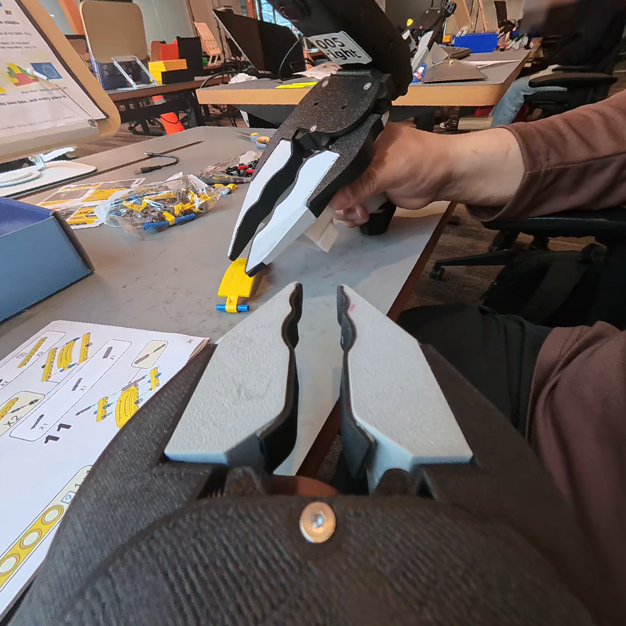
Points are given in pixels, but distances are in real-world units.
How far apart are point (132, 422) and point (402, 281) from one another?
0.205 m

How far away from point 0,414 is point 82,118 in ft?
1.757

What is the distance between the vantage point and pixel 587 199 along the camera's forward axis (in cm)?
26.0

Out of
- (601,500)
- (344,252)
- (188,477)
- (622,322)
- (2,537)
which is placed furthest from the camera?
(622,322)

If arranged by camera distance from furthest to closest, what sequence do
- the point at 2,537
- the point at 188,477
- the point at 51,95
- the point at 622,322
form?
the point at 51,95 > the point at 622,322 > the point at 2,537 > the point at 188,477

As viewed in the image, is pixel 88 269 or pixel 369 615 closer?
pixel 369 615

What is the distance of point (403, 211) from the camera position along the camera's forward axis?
0.335 m

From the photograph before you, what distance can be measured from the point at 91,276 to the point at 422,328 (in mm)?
323

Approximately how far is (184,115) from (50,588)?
13.459ft

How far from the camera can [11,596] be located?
10.2cm

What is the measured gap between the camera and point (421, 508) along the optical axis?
0.166ft

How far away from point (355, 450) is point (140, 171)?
24.18 inches

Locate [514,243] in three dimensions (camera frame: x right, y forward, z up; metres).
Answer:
(0.846, 1.219, 0.288)

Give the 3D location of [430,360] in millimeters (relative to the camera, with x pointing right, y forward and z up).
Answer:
(35, 87, -14)

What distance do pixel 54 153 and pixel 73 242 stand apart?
465 millimetres

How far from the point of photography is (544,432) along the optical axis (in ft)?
0.647

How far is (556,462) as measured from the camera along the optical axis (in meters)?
0.179

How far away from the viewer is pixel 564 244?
131.4 centimetres

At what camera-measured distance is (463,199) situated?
10.54 inches

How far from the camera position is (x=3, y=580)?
0.106 metres

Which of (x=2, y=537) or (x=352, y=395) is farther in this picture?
(x=2, y=537)

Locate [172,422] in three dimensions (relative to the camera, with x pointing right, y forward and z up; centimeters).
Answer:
(-3.3, 7.2, -2.6)

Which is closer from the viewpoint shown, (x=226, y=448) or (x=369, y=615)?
(x=369, y=615)
